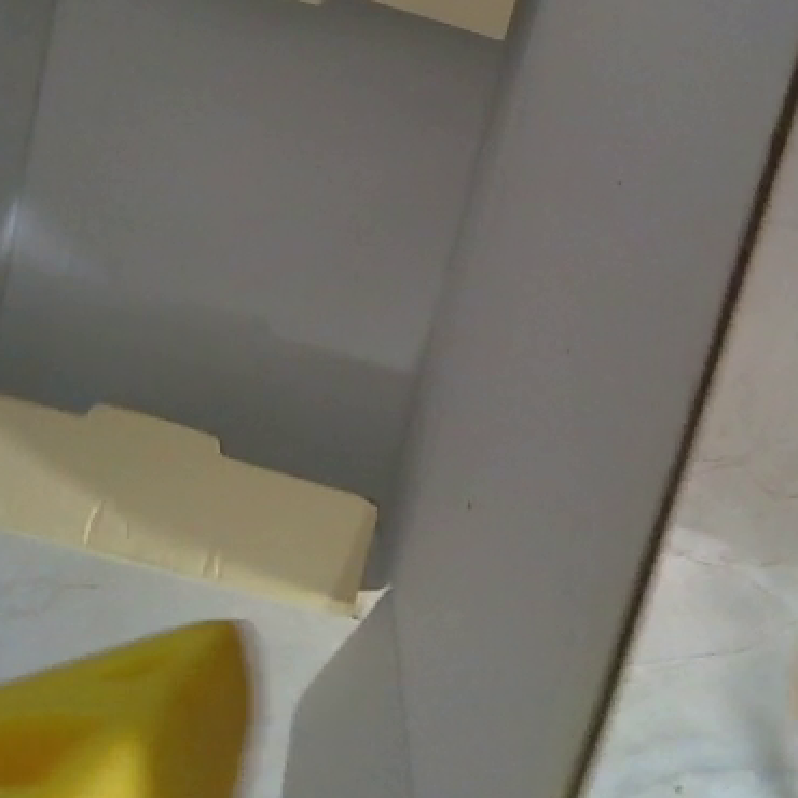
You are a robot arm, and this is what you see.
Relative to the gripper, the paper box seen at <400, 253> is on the left.
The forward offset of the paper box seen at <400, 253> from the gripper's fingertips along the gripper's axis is 191 mm.
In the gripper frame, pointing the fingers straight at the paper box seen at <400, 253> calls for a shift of 39 mm left and 22 mm down.
